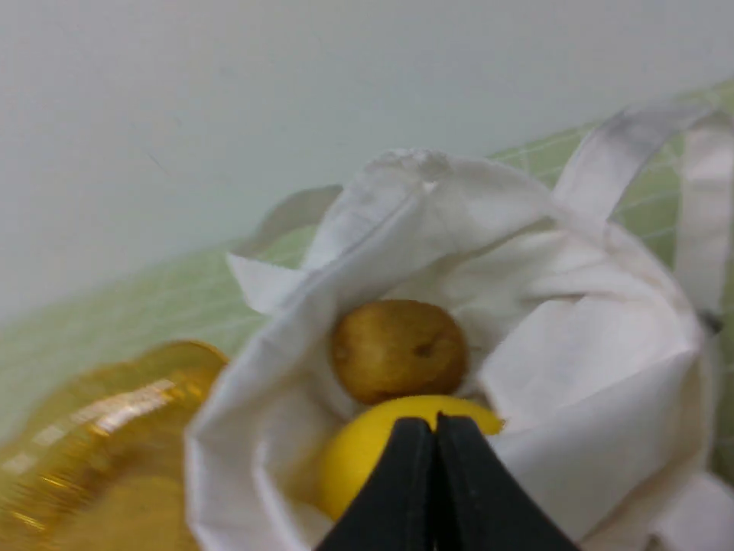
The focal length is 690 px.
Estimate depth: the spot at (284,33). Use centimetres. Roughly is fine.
About 53 cm from the camera.
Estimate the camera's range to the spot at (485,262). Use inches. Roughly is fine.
It's about 13 in away.
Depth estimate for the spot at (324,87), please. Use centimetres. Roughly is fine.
Looks like 56 cm.
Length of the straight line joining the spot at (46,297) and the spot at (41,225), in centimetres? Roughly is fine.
Roughly 9 cm.
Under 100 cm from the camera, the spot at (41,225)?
yep
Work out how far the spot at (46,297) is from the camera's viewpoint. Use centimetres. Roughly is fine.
Approximately 70 cm.
